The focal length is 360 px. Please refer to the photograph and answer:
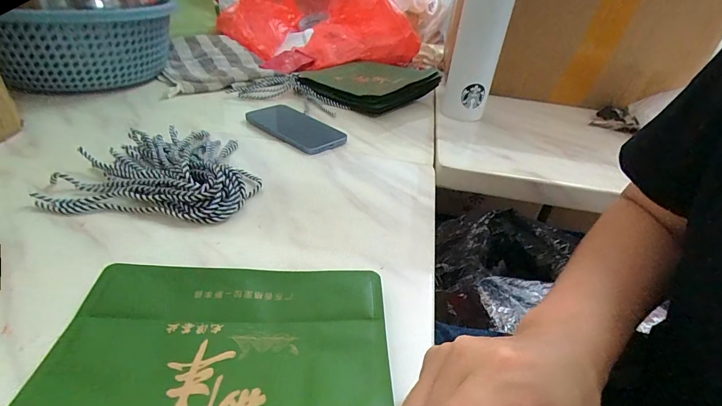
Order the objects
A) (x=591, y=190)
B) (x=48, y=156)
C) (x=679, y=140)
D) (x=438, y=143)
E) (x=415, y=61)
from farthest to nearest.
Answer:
(x=415, y=61)
(x=438, y=143)
(x=591, y=190)
(x=48, y=156)
(x=679, y=140)

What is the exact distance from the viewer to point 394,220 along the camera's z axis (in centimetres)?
35.3

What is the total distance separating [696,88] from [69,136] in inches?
23.56

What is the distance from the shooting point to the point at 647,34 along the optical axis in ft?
2.040

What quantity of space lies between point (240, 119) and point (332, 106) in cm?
15.2

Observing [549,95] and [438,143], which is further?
[549,95]

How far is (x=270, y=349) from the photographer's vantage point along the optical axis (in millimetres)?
223

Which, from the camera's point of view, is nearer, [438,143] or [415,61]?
[438,143]

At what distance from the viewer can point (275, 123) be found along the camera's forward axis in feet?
1.627

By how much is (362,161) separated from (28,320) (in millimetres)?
328

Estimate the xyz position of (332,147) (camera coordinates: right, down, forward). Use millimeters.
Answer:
(-37, -71, 463)

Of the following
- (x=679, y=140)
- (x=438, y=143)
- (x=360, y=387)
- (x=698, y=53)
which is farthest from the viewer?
(x=698, y=53)

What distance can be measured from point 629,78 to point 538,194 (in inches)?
16.13

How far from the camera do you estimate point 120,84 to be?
552 mm

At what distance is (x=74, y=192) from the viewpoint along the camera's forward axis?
339 mm

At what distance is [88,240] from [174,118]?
0.886 feet

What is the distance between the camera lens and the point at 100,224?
0.997ft

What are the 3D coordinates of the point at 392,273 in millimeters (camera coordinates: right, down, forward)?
(26, 57, 290)

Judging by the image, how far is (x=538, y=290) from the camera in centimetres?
54.3

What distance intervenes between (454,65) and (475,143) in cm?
13.9

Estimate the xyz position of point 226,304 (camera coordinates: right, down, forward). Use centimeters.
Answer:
(-9.1, 7.0, 24.6)

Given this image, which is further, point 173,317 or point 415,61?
point 415,61

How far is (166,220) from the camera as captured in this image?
12.40 inches
